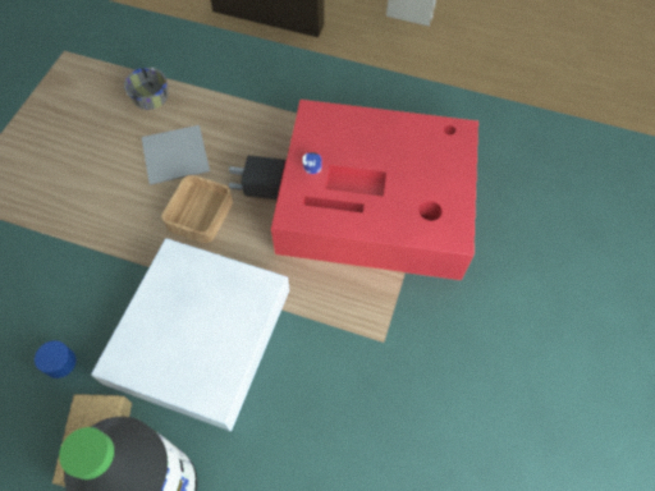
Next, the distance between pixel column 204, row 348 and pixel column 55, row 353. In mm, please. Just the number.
150
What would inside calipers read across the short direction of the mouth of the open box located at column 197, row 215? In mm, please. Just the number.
54
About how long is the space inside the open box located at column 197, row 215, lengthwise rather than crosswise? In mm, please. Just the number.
63
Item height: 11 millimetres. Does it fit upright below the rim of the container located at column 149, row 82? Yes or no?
yes
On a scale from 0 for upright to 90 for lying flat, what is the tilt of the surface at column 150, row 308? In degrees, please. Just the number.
90
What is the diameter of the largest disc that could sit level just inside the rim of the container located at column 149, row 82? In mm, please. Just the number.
48
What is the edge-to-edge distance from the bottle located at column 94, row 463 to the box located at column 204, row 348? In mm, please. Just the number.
32
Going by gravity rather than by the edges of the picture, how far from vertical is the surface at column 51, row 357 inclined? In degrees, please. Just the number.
90
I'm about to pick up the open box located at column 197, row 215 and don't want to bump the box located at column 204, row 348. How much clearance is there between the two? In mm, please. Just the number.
23
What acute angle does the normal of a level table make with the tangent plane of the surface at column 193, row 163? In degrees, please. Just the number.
90
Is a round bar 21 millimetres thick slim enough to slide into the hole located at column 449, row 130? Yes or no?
no
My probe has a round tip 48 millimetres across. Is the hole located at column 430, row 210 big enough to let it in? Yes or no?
no
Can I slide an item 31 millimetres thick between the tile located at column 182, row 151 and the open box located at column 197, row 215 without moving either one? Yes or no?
no
